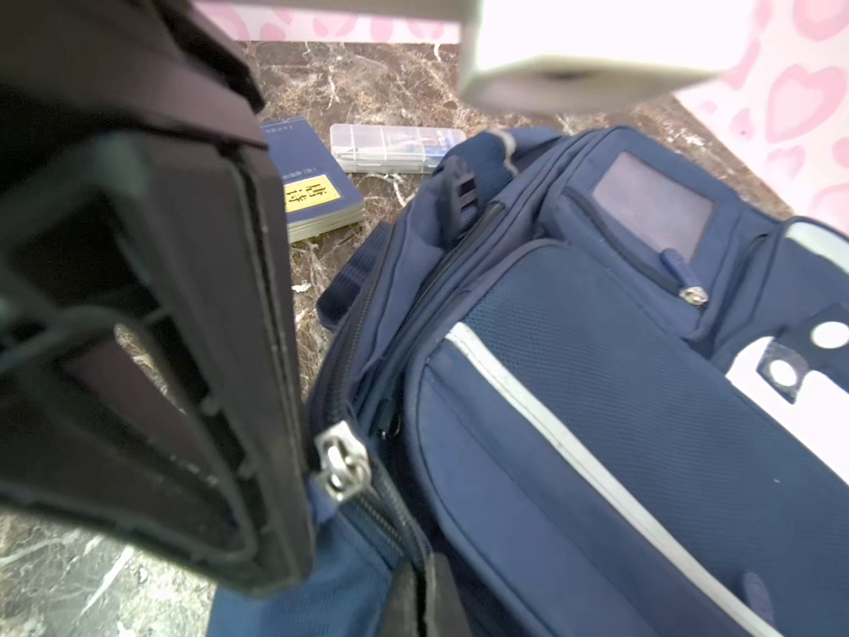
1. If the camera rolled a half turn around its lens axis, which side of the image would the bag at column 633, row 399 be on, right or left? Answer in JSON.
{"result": "left"}
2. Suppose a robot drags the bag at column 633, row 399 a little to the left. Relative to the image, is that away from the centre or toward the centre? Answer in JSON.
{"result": "toward the centre"}
